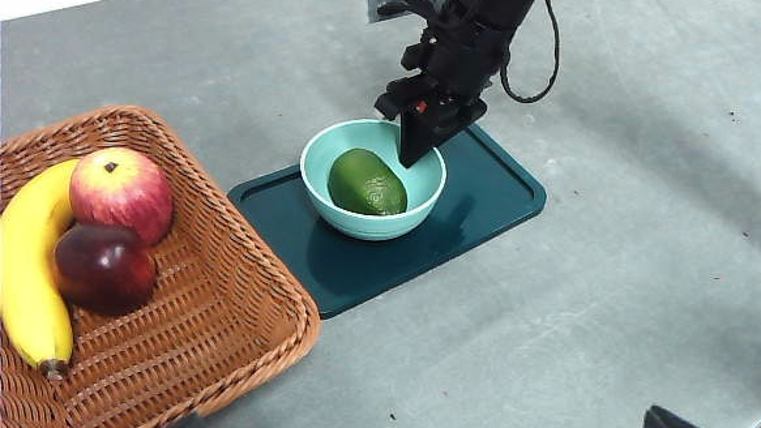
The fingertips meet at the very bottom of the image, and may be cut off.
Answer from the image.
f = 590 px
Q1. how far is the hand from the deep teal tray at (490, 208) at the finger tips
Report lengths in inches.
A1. Around 17.6 inches to the deep teal tray at (490, 208).

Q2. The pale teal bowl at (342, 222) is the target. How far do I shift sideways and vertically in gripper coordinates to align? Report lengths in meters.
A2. The sideways and vertical offset from the gripper's axis to the pale teal bowl at (342, 222) is 0.070 meters left and 0.051 meters down.

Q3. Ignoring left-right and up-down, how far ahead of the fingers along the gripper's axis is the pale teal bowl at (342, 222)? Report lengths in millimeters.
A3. About 363 millimeters along the axis.

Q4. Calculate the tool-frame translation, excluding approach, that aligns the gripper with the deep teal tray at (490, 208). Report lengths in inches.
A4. The alignment correction needed for the deep teal tray at (490, 208) in the gripper frame is 2.3 inches right and 2.3 inches down.

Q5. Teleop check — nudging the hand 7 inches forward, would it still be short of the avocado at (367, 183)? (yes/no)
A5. yes

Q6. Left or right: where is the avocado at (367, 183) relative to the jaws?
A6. Hmm, left.

